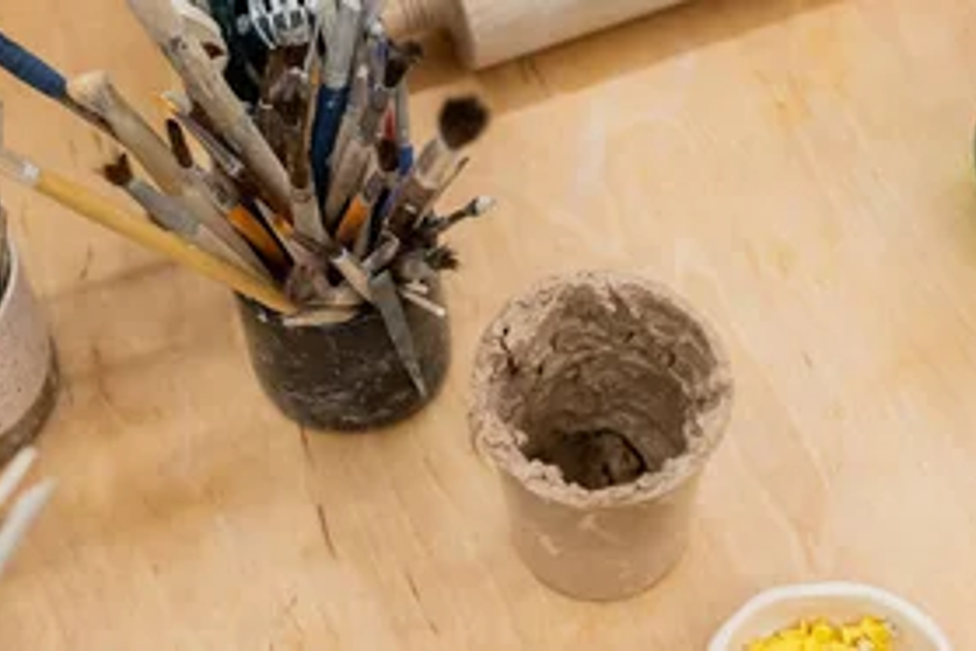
(1) Depth of the paintbrush at (103, 211) from the viewer? Report lengths in cm.
Solution: 83 cm.
(2) Would the black container with brushes at (365, 337) be more than 40 cm from the camera in this shot?
Solution: Yes
(3) Checking: how far is the black container with brushes at (365, 337) from the clay pot at (599, 428)? Report lengths in cm.
Solution: Close to 10 cm.
(4) Estimate depth: the clay pot at (599, 428). Report lengths in cm.
Solution: 96 cm.
